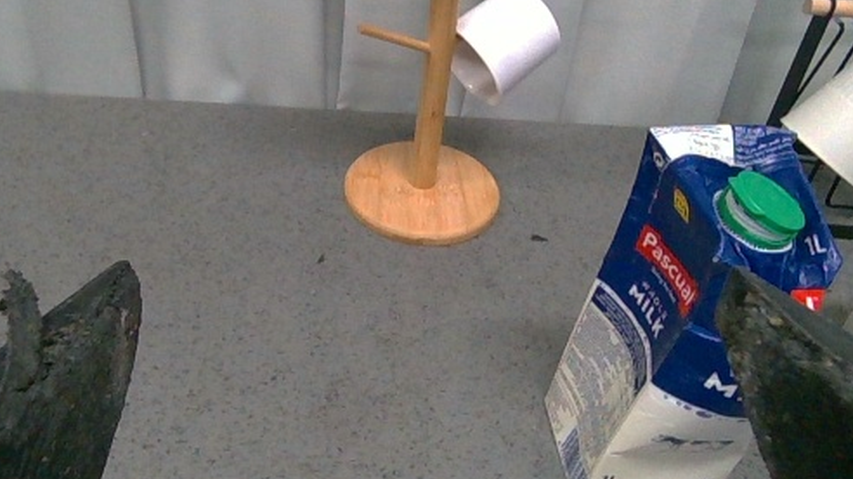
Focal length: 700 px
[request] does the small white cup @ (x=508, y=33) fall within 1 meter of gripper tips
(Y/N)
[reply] Y.
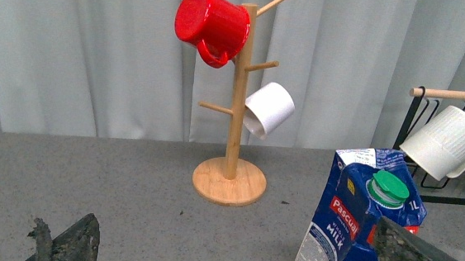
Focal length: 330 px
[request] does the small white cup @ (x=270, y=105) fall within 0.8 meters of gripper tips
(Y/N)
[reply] Y.
